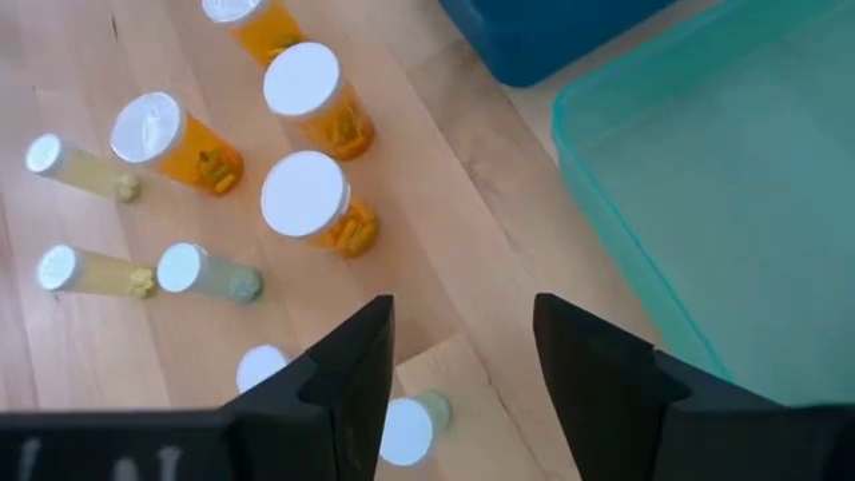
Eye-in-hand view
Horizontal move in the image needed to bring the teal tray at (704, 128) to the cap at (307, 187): left.
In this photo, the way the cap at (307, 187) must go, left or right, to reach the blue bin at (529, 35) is right.
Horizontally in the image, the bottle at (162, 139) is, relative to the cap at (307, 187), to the left.
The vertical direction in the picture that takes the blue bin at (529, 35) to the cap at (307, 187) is down.
